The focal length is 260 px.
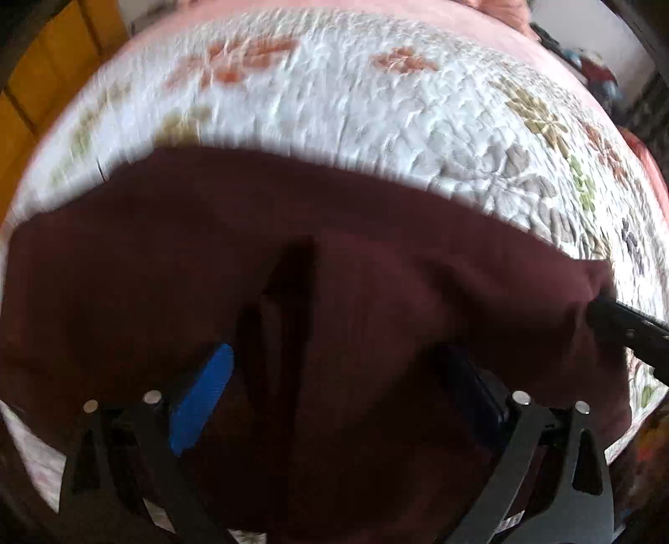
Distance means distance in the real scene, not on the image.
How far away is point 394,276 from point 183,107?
0.741 feet

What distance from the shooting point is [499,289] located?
0.106 metres

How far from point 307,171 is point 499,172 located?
14.8 centimetres

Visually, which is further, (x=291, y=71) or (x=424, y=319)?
(x=291, y=71)

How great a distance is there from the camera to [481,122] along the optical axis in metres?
0.177

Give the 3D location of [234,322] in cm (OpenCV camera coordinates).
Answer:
(-4.4, 2.1, 10.4)

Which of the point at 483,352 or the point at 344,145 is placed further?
the point at 344,145

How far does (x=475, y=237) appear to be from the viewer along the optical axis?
0.119 meters

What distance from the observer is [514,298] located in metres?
0.104

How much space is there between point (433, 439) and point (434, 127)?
0.672 feet

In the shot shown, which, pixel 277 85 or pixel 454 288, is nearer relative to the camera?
pixel 454 288

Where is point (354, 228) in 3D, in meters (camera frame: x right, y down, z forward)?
(0.008, -0.022, 0.117)

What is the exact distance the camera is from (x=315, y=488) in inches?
3.20

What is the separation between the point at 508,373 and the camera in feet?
0.314

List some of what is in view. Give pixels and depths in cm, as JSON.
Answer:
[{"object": "maroon pants", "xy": [334, 293], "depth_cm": 10.4}]

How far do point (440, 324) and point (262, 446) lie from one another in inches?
3.67

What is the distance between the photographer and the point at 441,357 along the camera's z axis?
0.320ft

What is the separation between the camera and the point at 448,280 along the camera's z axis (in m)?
0.108
